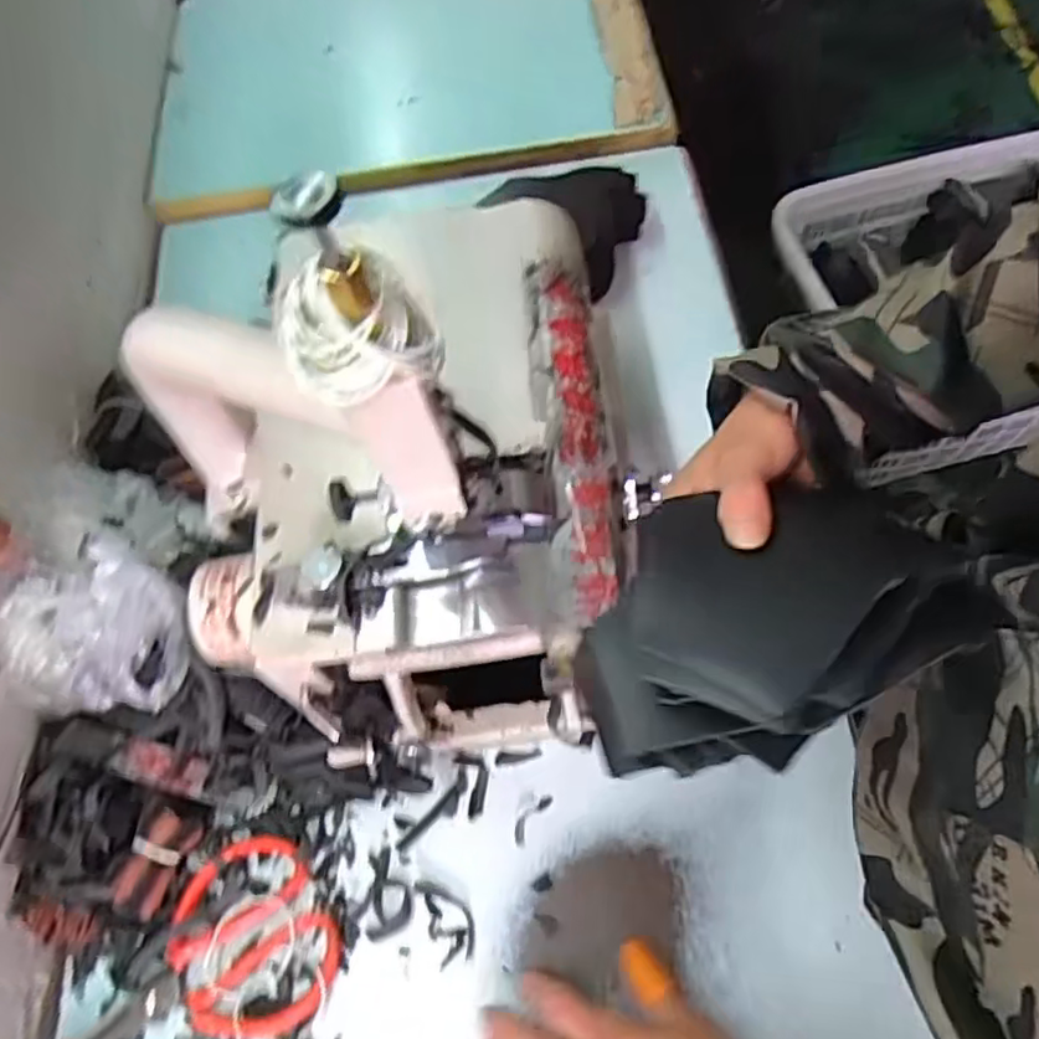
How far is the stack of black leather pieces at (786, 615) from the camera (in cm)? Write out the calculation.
Endpoints: (575, 654), (1001, 617)
Actual size ≈ 18.1 cm
Size in pixels = √((1001 − 575)² + (654 − 617)²) = 428 px
Focal length ≈ 800 px
Distance from the camera = focal length × actual size / size in pixels = 800 × 18.1 / 428 = 33.8 cm
